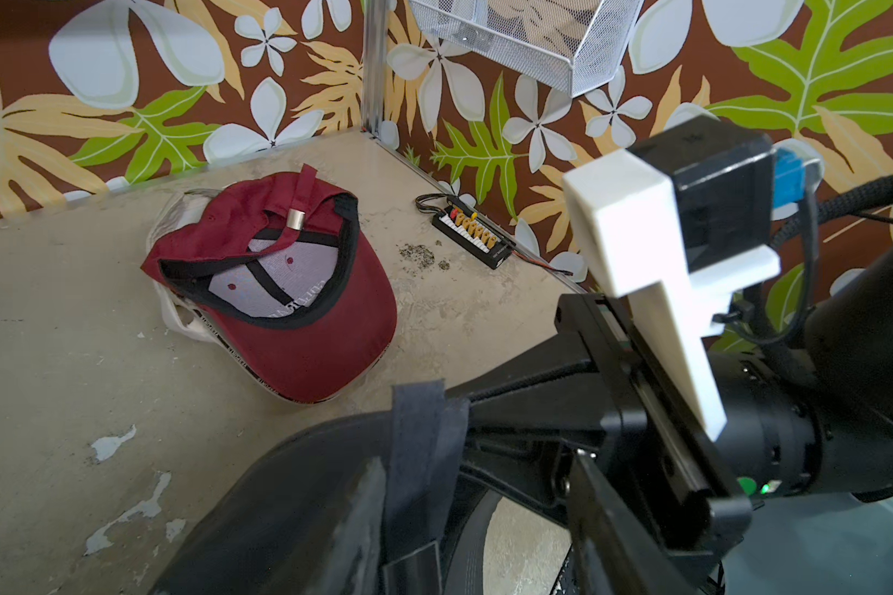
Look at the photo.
need to line the fingers up with the small dark buckle at x=411, y=570, which way, left or right? left
Figure out if the end effector must move up or down in its own image frame to point at the small dark buckle at x=411, y=570. down
